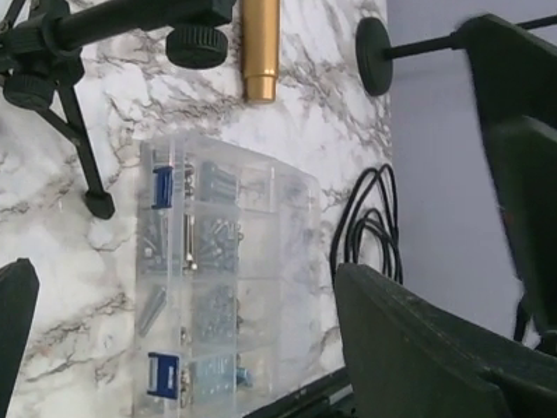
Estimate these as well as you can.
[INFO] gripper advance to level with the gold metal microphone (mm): 325
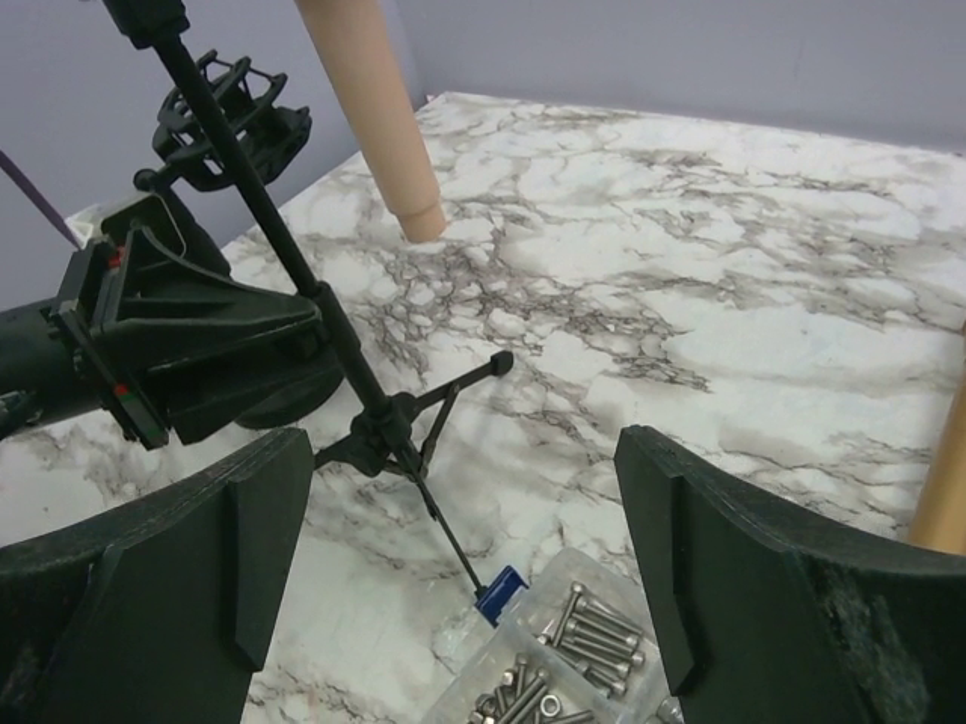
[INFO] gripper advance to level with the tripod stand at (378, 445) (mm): 103
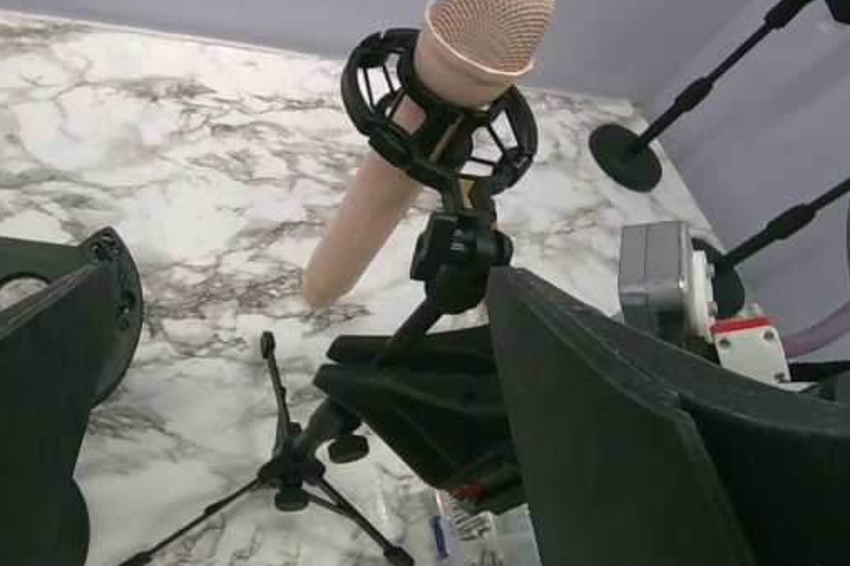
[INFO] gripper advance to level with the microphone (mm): 134
